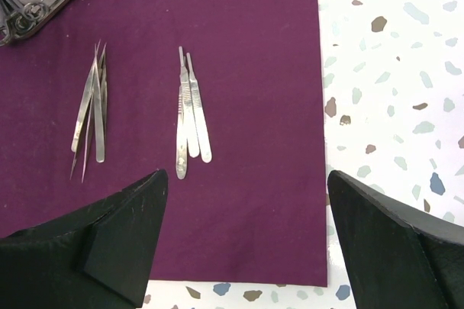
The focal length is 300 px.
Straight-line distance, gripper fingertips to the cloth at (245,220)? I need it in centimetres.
16.9 cm.
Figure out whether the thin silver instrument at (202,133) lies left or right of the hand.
Left!
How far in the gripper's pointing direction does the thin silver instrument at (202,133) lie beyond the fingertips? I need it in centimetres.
The thin silver instrument at (202,133) is 13.1 cm ahead.
